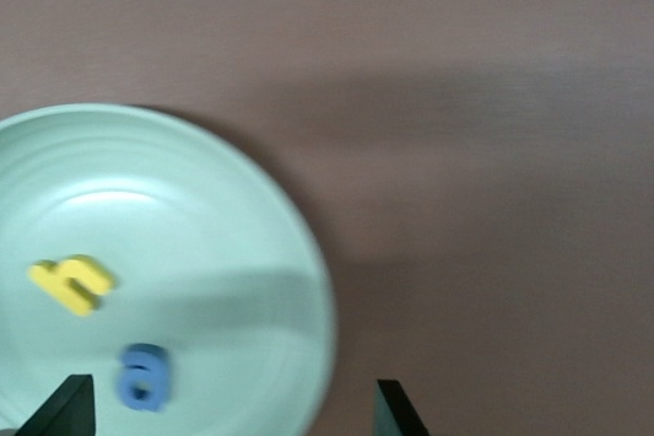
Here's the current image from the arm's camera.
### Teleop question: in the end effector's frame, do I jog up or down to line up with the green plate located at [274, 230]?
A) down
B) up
B)

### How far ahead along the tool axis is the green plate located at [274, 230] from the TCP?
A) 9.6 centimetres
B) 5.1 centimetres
B)

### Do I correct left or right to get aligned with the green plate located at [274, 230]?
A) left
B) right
B)

